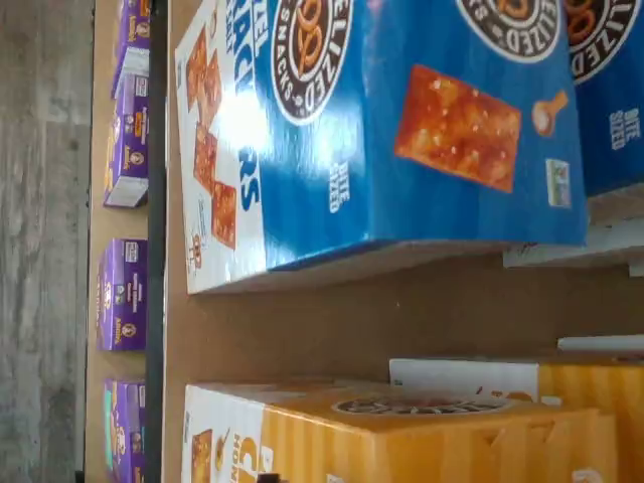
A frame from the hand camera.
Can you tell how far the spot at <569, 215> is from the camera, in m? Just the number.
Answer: 0.168
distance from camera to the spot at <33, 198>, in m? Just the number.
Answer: 0.971
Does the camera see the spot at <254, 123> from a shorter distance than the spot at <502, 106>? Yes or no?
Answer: No
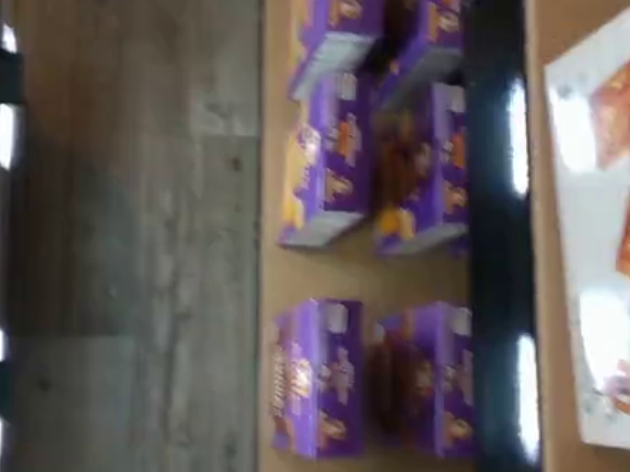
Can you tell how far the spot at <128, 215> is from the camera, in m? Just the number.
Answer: 1.007
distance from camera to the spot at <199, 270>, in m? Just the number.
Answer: 1.013
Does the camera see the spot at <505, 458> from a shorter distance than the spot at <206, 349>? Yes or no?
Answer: Yes
